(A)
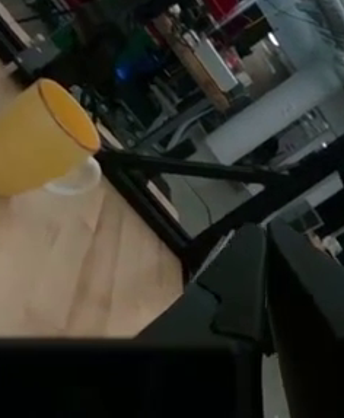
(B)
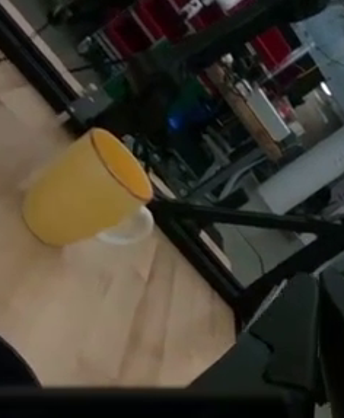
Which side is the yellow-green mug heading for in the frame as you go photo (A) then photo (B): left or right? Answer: Right
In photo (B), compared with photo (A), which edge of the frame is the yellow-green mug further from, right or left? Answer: Left
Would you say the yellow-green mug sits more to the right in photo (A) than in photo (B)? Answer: No
